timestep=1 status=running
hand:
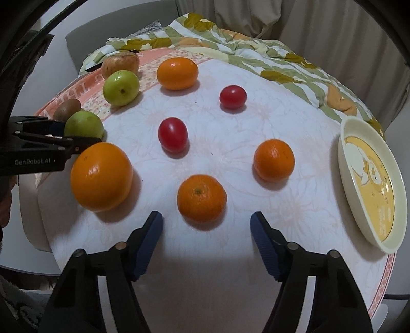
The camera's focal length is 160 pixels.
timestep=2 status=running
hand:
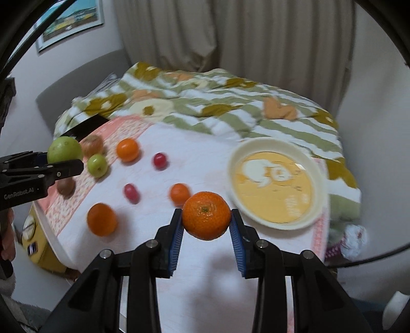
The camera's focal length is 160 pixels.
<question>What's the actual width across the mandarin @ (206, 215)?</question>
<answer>34mm</answer>
